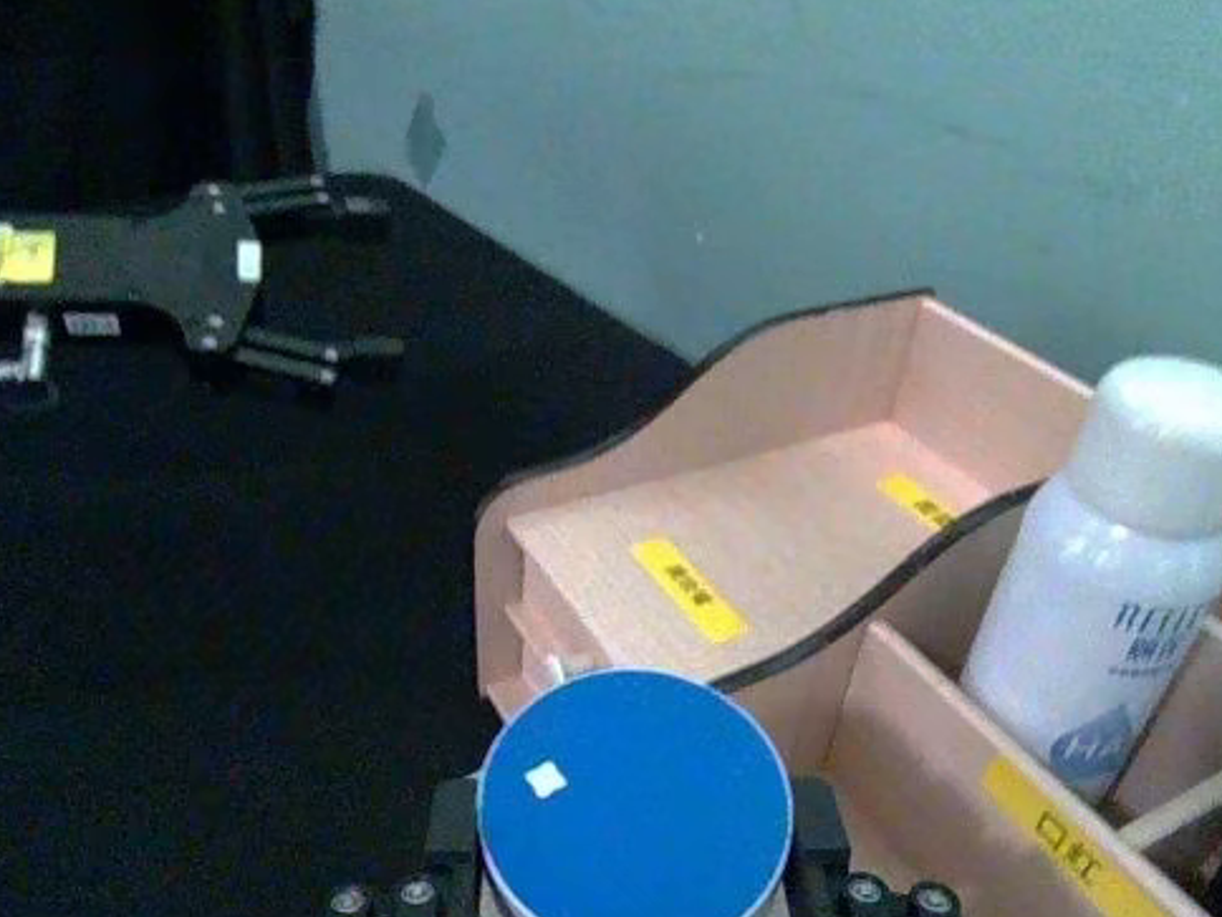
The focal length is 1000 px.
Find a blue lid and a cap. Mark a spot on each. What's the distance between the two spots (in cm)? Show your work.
Blue lid: at (634, 791), depth: about 14.8 cm
Cap: at (1180, 433), depth: about 19.7 cm
Difference in the image plane: about 12.5 cm
Depth difference = 19.7 - 14.8 = 4.9 cm
Straight-line distance = sqrt(difference in the image plane^2 + depth difference^2) = sqrt(12.5^2 + 4.9^2) = 13.4 cm
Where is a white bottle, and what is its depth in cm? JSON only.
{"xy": [1117, 567], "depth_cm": 21.3}
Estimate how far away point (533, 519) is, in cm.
33.7
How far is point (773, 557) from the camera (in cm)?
32.8
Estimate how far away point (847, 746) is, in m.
0.293
